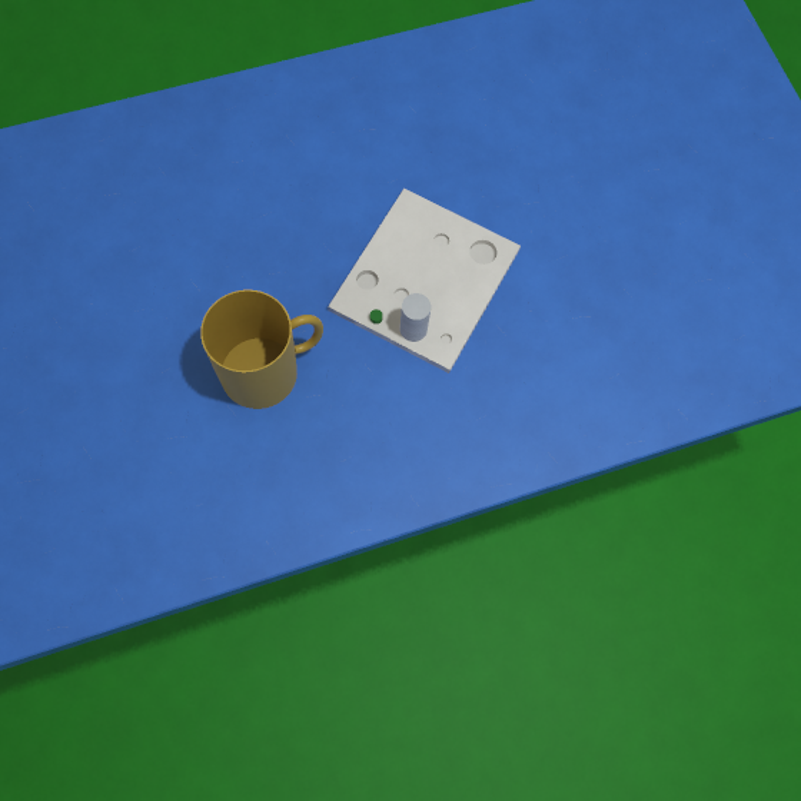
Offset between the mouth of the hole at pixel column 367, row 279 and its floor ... 1.0 centimeters
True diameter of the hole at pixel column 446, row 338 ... 1.3 centimeters
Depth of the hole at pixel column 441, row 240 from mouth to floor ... 0.6 centimeters
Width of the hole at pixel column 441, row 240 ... 1.9 centimeters
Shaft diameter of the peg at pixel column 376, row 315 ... 1.5 centimeters
